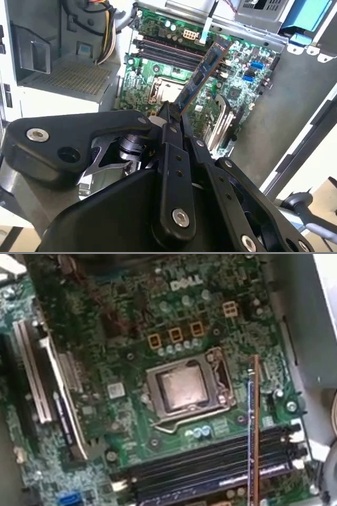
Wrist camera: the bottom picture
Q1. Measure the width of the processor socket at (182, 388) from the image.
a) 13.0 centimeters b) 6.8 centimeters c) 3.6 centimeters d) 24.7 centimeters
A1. b

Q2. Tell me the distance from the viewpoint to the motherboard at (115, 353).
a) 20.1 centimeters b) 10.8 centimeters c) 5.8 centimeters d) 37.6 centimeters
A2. d

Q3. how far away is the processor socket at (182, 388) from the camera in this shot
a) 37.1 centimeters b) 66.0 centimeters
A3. a

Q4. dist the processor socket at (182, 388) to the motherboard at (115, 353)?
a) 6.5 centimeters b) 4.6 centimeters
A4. a

